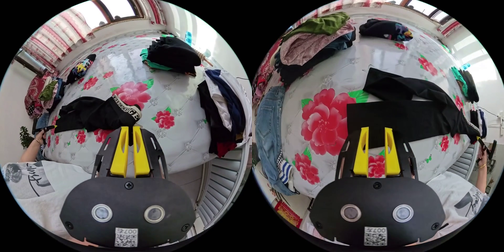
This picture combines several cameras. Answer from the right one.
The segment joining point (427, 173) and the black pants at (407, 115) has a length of 9.9 inches.
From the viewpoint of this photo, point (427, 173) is 9.0 inches away.
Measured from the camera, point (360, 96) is 7.4 inches away.
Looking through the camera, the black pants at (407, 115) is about 8.2 inches away.
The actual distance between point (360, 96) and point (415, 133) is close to 7.9 inches.
